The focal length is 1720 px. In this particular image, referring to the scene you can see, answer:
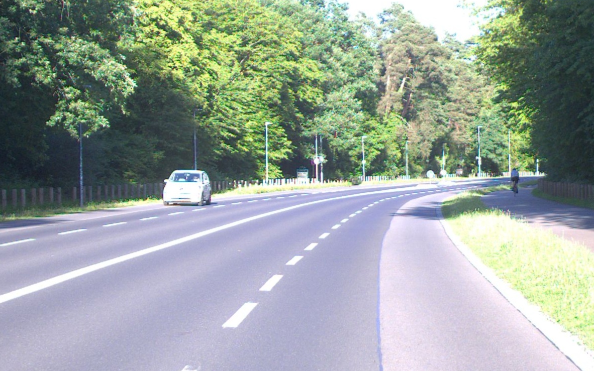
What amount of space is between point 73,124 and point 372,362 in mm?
59236

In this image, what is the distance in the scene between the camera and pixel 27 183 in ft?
233

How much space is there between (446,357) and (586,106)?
64.3 metres

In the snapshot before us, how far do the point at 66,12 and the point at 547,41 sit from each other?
68.3 feet

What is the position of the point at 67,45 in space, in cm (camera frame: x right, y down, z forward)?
(-865, -523, 6512)

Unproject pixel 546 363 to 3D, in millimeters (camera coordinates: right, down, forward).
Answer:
(1957, 1392, 13452)

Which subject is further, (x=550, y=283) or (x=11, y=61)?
(x=11, y=61)

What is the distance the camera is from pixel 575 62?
65.4m

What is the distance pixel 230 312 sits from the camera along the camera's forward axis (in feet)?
58.3

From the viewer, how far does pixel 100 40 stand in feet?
215

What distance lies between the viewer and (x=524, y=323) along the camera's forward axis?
17041mm

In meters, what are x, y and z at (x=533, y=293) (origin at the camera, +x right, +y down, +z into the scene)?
(2.93, 1.33, 21.24)

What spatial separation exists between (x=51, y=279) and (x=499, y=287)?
19.5ft

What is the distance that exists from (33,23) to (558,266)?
43.7 metres

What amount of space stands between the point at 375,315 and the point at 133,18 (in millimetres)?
53167

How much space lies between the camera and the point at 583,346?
14.8m

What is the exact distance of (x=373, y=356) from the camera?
13.9 metres

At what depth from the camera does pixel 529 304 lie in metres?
19.5

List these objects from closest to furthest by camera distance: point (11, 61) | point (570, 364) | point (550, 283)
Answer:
point (570, 364) → point (550, 283) → point (11, 61)

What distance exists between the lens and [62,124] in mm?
71657

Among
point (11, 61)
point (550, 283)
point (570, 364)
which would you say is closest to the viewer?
point (570, 364)
